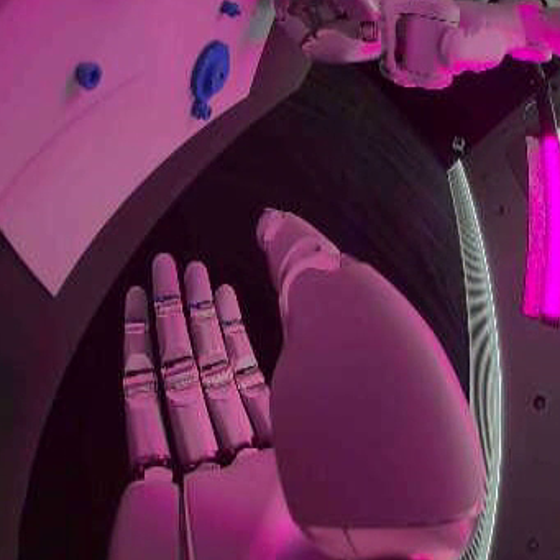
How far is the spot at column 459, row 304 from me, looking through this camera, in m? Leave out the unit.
1.13

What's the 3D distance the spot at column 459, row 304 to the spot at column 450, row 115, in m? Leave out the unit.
1.83

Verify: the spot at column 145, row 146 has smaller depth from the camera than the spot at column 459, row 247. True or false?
true

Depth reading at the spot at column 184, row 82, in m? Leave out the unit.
0.20

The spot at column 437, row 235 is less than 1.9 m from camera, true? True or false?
true

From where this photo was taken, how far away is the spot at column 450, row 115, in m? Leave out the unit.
1.75

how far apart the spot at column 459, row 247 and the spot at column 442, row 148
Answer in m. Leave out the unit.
1.20

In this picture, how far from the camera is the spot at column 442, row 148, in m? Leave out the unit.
1.96

